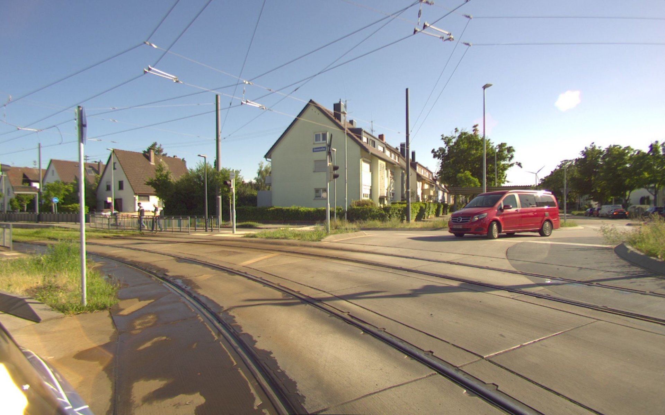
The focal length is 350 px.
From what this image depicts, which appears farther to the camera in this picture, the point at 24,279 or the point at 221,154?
the point at 221,154

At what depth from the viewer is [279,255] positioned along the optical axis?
405 inches

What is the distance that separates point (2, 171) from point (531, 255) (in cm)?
1523

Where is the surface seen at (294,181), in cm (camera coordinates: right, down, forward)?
(-341, -247, 3580)

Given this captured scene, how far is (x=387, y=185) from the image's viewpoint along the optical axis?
139ft

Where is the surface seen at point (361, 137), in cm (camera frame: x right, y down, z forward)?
(340, -679, 3495)

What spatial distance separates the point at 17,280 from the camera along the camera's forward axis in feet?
20.9

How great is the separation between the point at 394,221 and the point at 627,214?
142ft

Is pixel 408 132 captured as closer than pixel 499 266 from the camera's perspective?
No

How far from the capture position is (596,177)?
59.5m

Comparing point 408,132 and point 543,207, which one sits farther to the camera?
point 408,132

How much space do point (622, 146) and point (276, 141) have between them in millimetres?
69905

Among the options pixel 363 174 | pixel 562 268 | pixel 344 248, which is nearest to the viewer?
pixel 562 268

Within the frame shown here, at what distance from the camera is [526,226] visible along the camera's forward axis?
14.0 m

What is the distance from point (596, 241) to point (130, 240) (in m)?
18.8

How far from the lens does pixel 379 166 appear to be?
36.5 m

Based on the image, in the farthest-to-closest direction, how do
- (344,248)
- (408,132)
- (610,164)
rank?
(610,164) → (408,132) → (344,248)

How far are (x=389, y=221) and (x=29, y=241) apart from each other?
22043mm

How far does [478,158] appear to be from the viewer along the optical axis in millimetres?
45108

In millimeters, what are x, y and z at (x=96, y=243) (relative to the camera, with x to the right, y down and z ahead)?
(-10009, 1575, 14976)

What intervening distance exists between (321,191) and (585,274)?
95.5ft

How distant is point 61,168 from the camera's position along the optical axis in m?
59.4

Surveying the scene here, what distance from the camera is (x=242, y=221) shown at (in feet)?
107
